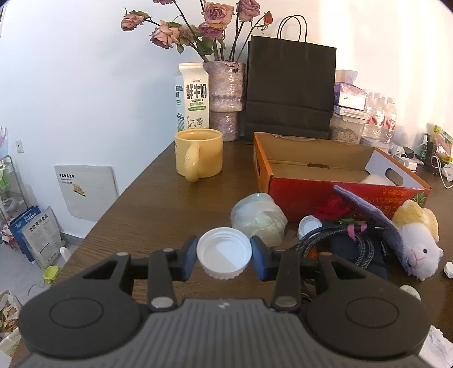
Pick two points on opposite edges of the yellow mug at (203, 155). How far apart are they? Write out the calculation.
Physical size ≈ 9.2 cm
Endpoints: (175, 155), (222, 155)
Size in the image = 222 − 175 = 47 px
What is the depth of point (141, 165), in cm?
82.6
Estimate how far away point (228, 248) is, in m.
0.13
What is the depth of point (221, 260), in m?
0.13
